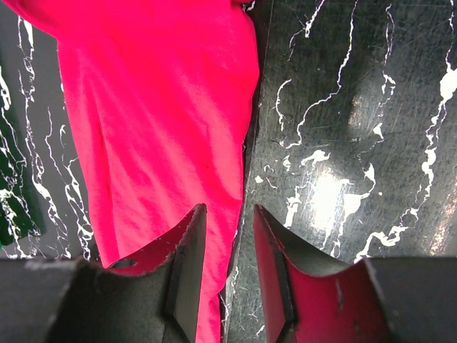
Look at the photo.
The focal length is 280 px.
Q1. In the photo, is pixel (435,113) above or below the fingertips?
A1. Pixel (435,113) appears above the fingertips in the photo.

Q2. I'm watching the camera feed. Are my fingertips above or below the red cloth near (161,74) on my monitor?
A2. In the image, the fingertips are below the red cloth near (161,74).

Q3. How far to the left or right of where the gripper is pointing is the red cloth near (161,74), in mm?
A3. About 56 millimeters left, I think.

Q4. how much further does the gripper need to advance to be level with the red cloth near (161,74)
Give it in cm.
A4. About 13.1 centimeters along the axis.

